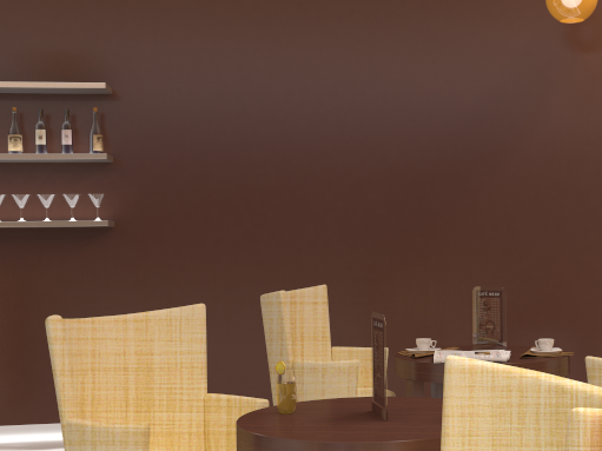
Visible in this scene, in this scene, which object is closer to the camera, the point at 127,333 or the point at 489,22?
the point at 127,333

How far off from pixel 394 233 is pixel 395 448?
3892 millimetres

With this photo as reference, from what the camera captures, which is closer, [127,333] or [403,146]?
[127,333]

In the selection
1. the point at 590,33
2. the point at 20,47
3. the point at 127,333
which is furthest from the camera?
the point at 20,47

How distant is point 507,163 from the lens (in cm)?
655

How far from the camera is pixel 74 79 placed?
7.01m

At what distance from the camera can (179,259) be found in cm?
698

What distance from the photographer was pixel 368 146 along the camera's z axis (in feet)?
22.3

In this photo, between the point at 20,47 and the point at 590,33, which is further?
the point at 20,47

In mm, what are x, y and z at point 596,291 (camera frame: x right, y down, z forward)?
(1839, 409, 6352)

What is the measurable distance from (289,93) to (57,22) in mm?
1561

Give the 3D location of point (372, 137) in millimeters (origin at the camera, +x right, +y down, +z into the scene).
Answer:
(469, -573, 6796)

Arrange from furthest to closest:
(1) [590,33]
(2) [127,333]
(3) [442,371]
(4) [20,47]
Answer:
(4) [20,47]
(1) [590,33]
(3) [442,371]
(2) [127,333]

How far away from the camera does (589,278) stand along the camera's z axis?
20.9ft

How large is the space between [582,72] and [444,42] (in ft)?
2.96

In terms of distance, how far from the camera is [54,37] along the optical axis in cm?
701

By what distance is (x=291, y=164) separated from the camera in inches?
272

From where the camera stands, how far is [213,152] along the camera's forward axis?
22.9ft

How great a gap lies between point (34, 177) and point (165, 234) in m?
0.91

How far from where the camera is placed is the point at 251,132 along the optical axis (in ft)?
22.8

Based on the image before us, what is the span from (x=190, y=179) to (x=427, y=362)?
8.75 feet

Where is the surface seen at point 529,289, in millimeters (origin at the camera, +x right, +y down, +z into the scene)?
(1443, 401, 6493)

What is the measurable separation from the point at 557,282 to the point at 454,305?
680 millimetres
